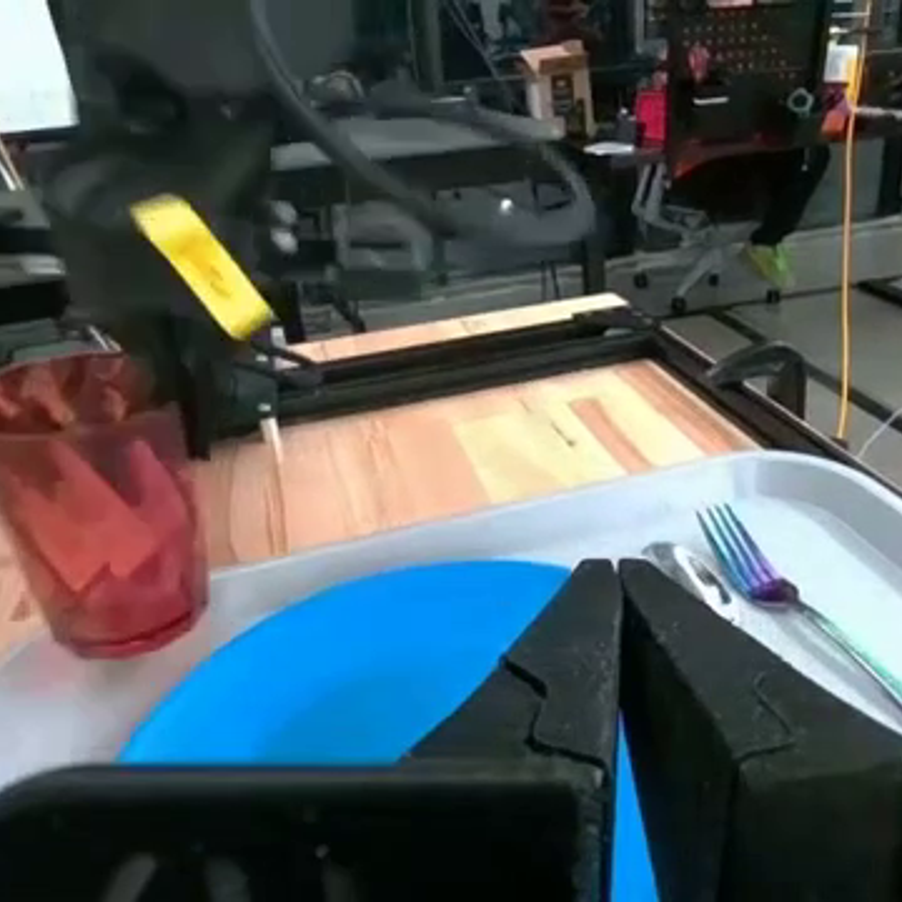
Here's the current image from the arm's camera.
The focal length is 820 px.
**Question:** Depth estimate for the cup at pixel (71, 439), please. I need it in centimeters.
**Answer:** 30.4 centimeters

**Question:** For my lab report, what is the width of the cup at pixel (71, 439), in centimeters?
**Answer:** 7.5 centimeters

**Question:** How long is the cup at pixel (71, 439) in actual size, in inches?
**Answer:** 5.2 inches

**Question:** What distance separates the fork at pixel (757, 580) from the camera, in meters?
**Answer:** 0.396 meters

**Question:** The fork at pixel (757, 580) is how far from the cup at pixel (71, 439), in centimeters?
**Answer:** 30.3 centimeters

